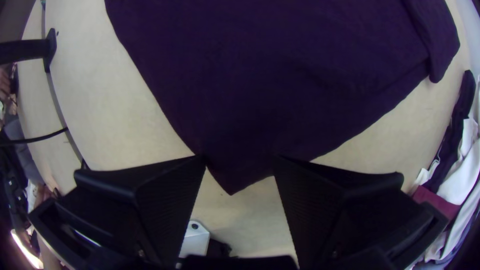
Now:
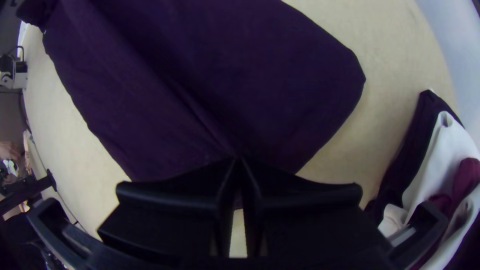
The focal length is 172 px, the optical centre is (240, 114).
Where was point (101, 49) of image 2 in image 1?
out of view
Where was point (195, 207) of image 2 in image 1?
on the gripper
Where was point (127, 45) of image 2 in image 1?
out of view
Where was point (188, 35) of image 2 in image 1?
out of view
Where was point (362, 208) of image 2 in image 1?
[444, 130]
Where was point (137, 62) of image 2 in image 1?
out of view
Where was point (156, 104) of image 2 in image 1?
out of view
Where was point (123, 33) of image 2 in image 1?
out of view
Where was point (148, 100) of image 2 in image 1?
out of view
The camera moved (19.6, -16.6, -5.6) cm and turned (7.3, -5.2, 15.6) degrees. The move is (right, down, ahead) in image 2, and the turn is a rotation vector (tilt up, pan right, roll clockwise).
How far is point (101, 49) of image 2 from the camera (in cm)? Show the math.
In image 1: out of view, so can't triangulate
Depth by eye ~ 12.8 cm
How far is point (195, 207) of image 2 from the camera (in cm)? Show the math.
In image 1: it moves with the camera, so can't triangulate
Depth by eye ~ 3.7 cm
